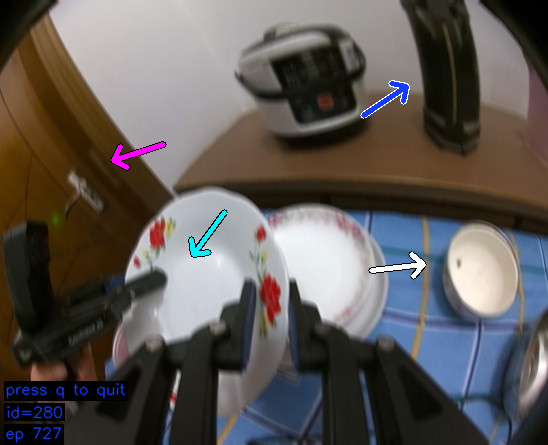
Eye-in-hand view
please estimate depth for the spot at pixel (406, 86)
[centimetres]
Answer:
36.2 cm
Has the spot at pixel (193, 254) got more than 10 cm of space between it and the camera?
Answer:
yes
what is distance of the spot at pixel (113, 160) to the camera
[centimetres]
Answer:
33.3 cm
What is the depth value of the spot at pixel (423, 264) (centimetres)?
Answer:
19.0 cm
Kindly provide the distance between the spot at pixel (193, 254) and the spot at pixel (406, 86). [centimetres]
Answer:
62.6 cm
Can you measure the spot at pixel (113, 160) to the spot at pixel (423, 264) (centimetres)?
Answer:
55.8 cm
